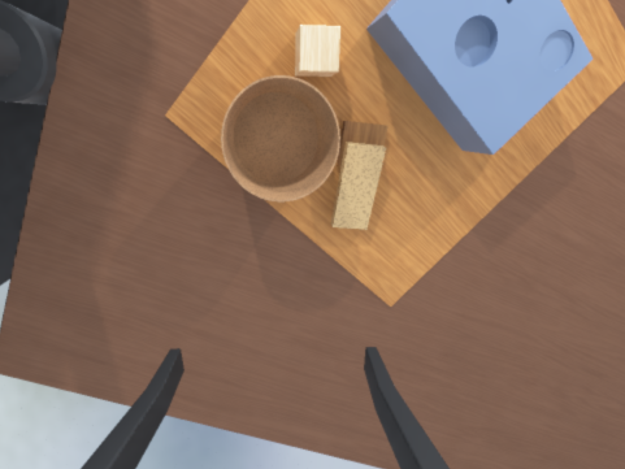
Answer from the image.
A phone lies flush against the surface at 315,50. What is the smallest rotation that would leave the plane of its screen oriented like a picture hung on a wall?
90°
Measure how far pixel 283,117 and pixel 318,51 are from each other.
8 cm
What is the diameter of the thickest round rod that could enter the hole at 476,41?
4 cm
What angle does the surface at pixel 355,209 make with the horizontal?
8°
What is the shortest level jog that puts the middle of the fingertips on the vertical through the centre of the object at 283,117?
9 cm
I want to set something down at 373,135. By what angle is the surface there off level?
0°
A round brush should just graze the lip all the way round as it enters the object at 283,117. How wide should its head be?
12 cm
